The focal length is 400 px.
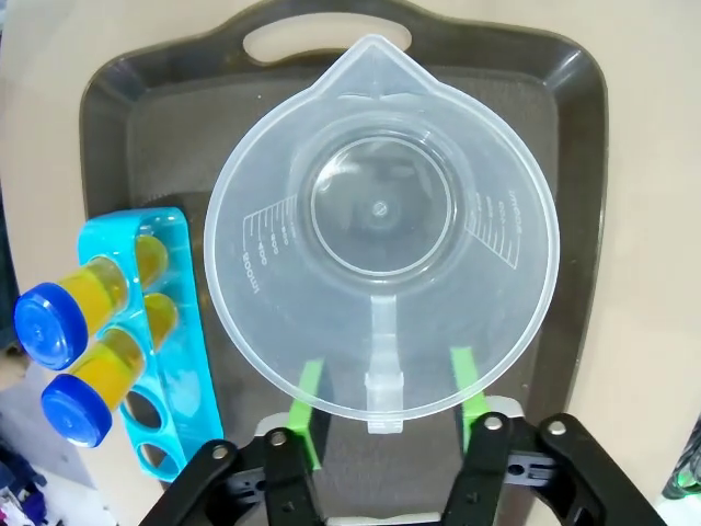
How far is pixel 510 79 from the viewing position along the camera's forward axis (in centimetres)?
18.6

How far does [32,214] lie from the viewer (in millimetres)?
229

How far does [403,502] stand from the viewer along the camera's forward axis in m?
0.276

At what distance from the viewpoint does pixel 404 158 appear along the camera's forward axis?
189mm

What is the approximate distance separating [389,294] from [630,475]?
1.006 feet

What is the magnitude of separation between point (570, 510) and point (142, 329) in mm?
190

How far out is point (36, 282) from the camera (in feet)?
0.806

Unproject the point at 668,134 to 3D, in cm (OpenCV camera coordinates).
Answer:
(20.4, -8.7, 18.7)

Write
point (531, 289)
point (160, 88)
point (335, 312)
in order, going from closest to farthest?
point (531, 289) < point (335, 312) < point (160, 88)

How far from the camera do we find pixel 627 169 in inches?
7.78

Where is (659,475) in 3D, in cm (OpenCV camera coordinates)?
(30.4, 20.4, 26.9)

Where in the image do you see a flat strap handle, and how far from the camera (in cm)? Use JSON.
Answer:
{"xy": [383, 367], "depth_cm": 13.3}

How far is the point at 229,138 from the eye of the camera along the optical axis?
0.205 m

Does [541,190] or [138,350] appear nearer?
[541,190]

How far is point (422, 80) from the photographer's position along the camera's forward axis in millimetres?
86

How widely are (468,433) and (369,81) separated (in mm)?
99

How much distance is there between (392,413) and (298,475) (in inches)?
1.34

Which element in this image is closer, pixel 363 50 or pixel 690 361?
pixel 363 50
